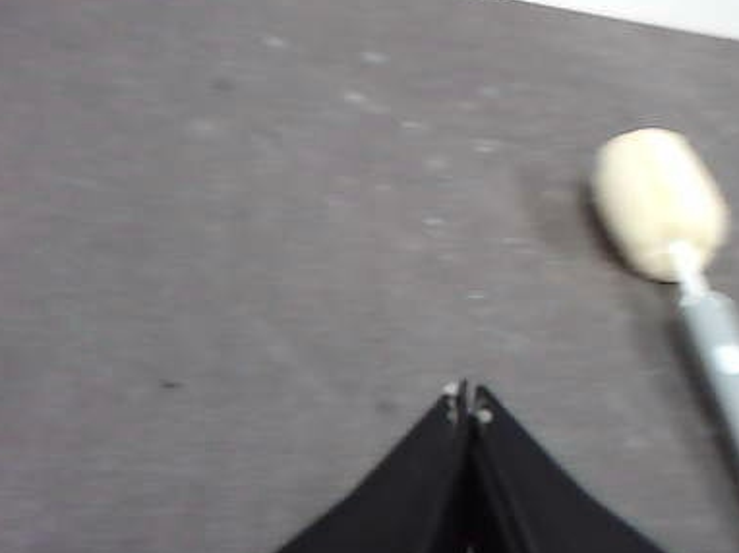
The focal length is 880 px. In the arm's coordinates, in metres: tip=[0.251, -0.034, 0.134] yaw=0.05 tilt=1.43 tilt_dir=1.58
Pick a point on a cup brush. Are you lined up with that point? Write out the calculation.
Cup brush: at (714, 341)
Going straight down, the gripper lands: below the image
Gap right in the image ≈ 0.131 m
Gap up in the image ≈ 0.195 m
Image right, in the arm's axes = (cos(yaw), sin(yaw)) = (cos(0.05), sin(0.05)) = (0.999, 0.050)
Image up, in the arm's axes = (-sin(yaw), cos(yaw)) = (-0.050, 0.999)
Move = gap right × image right + gap up × image up = 0.131 × (0.999, 0.050) + 0.195 × (-0.050, 0.999) = (0.121, 0.201) m
Goal = tip + move = (0.251, -0.034) + (0.121, 0.201) = (0.372, 0.167) m
Length of the move = √(0.121² + 0.201²) = 0.235 m
Lined up (within 0.02 m)? 0.235 ≥ 0.02, so no
